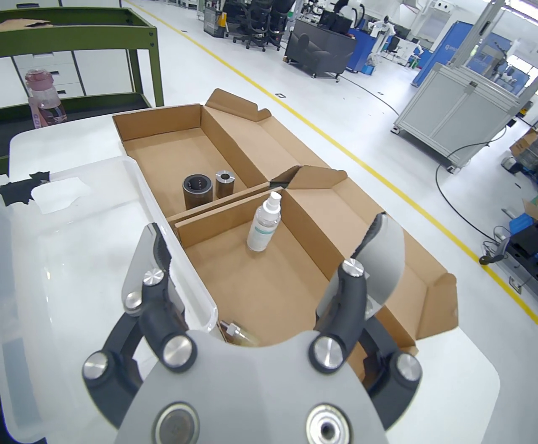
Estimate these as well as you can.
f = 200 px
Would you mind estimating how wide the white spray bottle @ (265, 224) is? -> 3.9 cm.
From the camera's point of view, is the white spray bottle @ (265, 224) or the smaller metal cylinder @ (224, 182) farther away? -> The smaller metal cylinder.
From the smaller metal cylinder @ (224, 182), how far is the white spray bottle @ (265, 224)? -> 14.3 cm.
